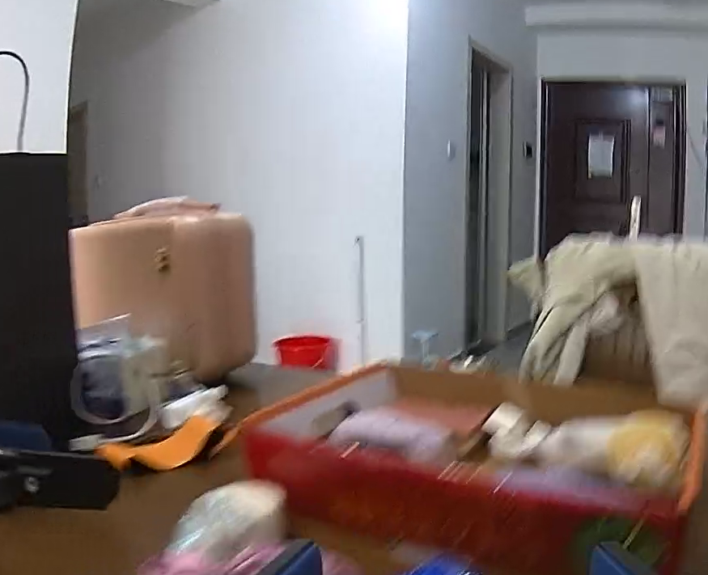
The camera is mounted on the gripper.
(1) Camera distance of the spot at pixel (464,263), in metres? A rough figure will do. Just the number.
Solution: 3.74
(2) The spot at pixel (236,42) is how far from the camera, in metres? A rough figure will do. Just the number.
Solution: 3.48
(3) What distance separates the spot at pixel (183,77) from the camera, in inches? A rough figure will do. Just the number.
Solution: 148
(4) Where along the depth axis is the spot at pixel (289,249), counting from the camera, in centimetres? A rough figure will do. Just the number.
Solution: 341
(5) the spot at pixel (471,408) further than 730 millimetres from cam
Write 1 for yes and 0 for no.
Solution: 0
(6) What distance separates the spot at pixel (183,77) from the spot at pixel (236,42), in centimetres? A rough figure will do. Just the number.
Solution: 49
